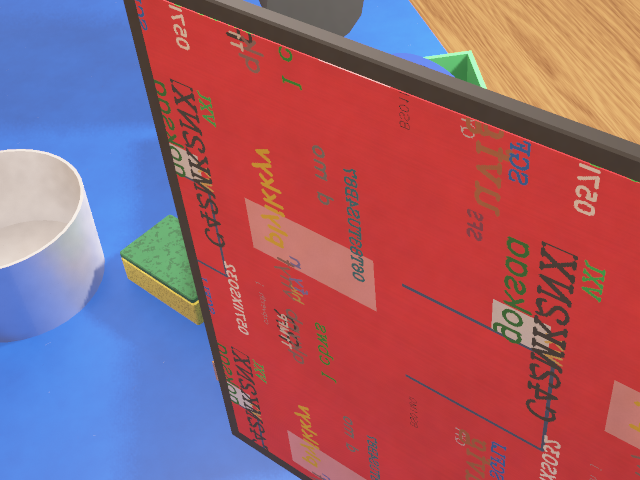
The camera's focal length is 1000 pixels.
the surface at (541, 142) vs the surface at (157, 240) farther: surface at (157, 240)
the surface at (82, 253) z distance from camera (centimeters): 92.9
depth of the surface at (614, 141) (centimeters): 33.0
